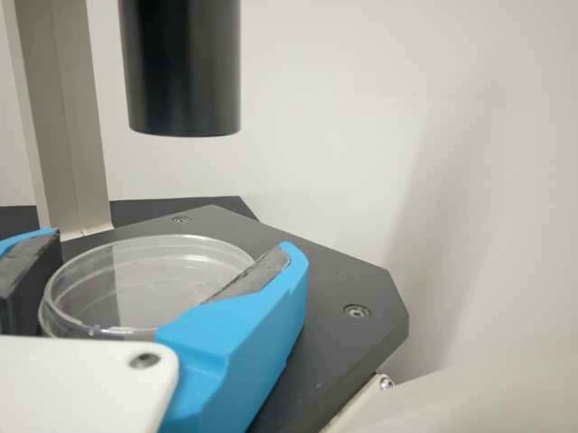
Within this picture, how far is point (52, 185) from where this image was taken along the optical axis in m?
0.262

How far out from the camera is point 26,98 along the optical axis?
0.239 metres

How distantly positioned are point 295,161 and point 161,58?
0.438 metres

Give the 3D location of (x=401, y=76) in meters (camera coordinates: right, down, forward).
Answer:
(0.133, -0.165, 0.469)

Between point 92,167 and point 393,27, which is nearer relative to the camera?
point 92,167

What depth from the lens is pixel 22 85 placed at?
23.7 centimetres

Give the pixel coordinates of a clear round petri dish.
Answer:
[136,280]

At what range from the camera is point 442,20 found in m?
0.430

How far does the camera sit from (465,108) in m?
0.435

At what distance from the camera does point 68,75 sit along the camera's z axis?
25.0 centimetres

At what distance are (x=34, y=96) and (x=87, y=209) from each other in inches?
3.15

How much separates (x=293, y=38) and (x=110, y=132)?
1.355 feet

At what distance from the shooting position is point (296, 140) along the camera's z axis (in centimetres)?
56.7

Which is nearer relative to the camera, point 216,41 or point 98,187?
point 216,41

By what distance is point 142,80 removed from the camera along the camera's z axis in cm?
14.5

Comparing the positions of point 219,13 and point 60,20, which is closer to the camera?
point 219,13

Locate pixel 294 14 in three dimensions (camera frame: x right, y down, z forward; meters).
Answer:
(0.007, -0.261, 0.516)

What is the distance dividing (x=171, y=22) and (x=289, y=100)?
42.7 cm
